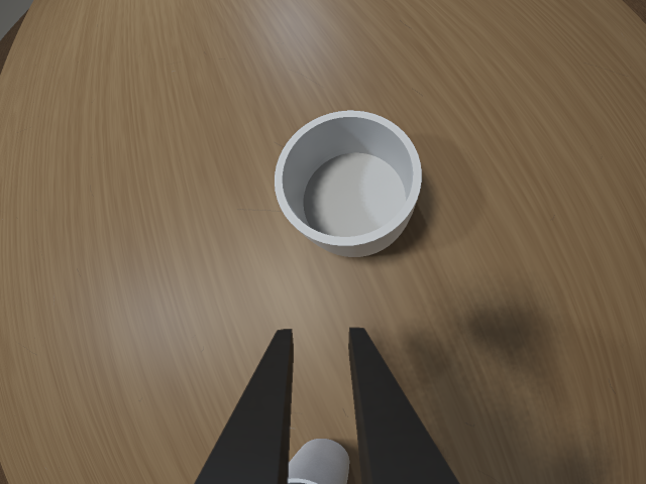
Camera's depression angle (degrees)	74
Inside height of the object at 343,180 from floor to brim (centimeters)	3.4
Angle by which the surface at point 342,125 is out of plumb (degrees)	0
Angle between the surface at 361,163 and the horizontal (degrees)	0
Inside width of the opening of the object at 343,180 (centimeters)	5.6
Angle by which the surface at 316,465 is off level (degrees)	89
